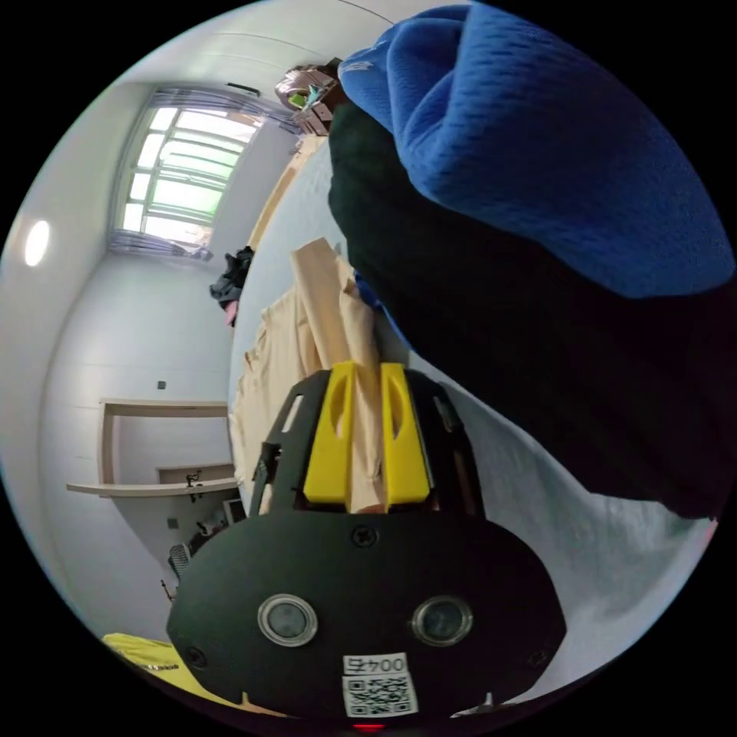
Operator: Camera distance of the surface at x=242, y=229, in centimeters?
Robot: I'd estimate 289.1 cm.
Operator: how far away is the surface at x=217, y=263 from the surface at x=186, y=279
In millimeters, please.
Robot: ~702 mm
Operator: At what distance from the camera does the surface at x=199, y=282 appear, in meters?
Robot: 2.948 m, roughly.
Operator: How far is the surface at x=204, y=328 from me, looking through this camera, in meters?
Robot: It's roughly 2.769 m from the lens.
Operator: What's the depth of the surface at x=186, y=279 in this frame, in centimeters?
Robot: Around 276.5 cm.
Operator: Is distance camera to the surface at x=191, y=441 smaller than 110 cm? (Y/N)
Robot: N
